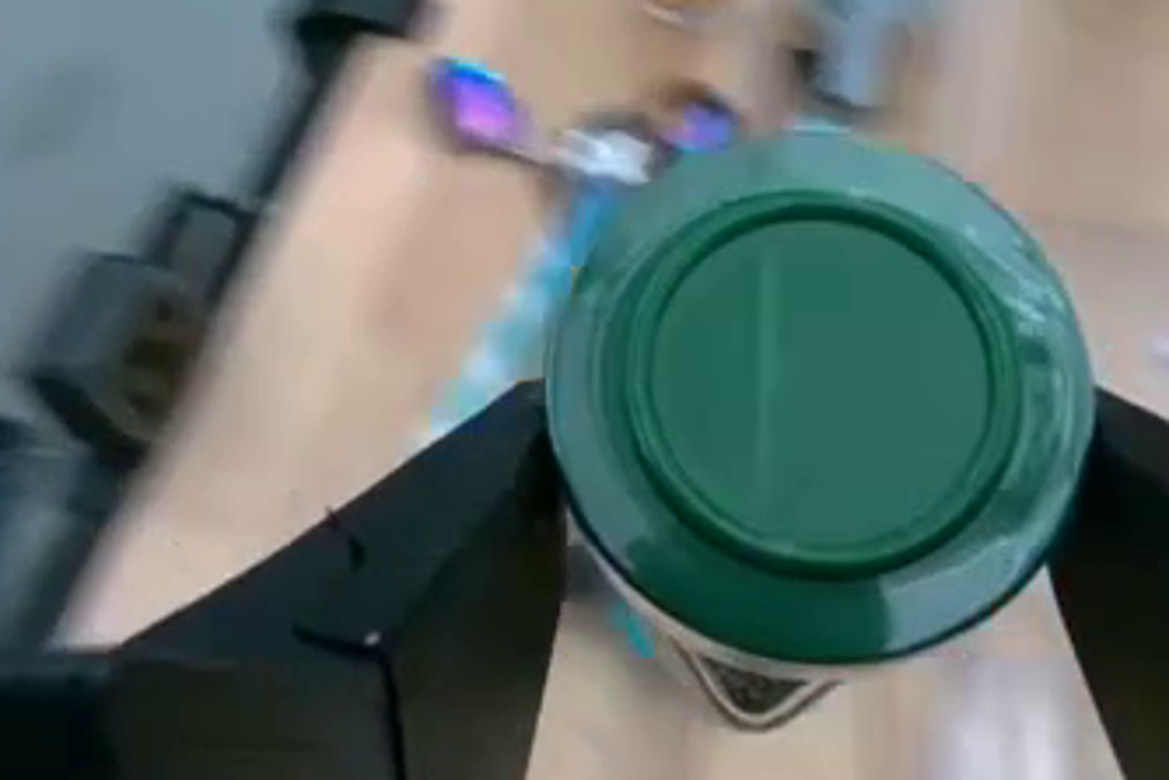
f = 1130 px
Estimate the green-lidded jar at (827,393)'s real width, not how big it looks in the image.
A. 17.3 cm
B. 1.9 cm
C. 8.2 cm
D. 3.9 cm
D
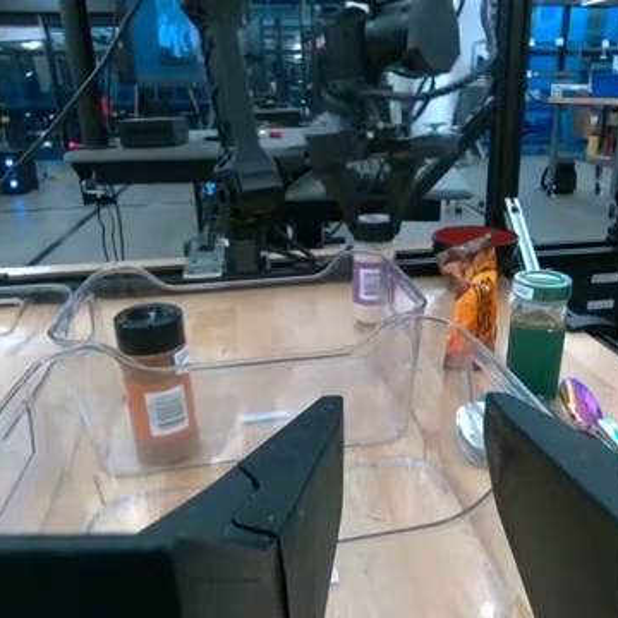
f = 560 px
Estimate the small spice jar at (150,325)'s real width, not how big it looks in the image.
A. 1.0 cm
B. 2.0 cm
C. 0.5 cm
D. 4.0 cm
D
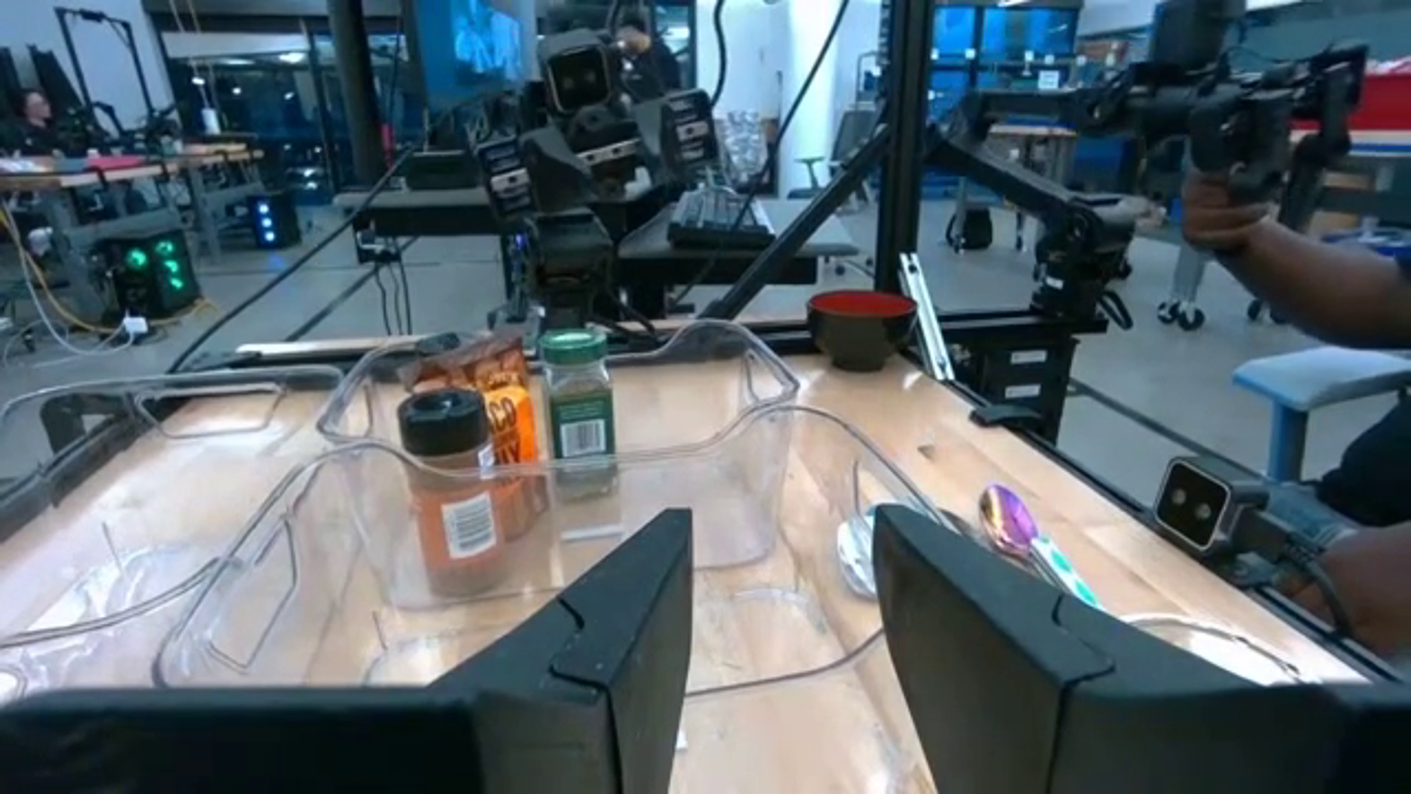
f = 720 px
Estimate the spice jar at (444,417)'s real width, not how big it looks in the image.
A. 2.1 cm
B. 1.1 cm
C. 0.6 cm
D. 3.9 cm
D
